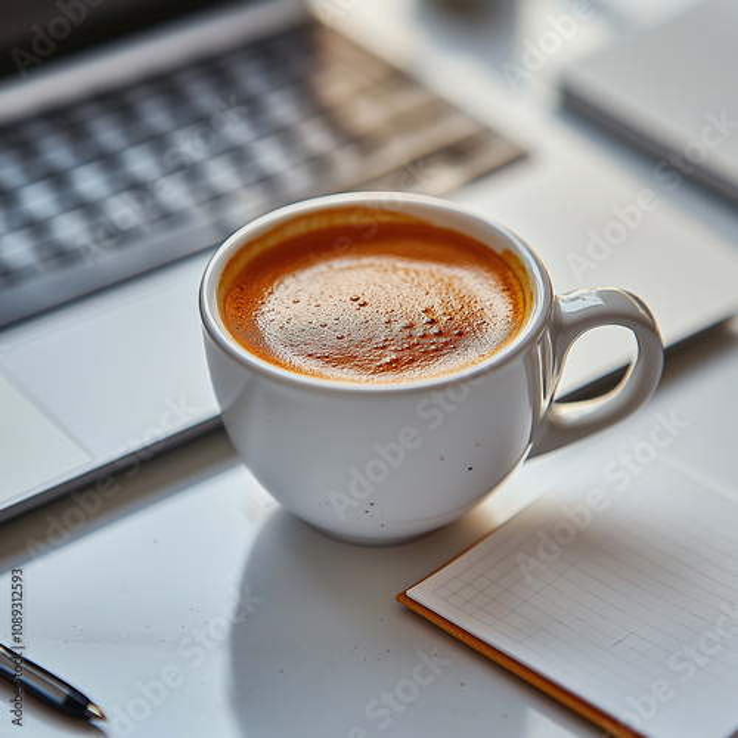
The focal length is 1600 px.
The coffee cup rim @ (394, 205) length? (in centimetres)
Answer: 9.0 cm.
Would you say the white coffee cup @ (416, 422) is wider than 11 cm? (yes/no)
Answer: No.
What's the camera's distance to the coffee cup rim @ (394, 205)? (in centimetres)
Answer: 43.4 cm.
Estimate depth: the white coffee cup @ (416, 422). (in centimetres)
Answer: 37.8 cm.
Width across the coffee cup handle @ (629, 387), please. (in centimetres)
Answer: 2.9 cm.
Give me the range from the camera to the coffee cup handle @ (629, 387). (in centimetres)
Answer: 42.2 cm.
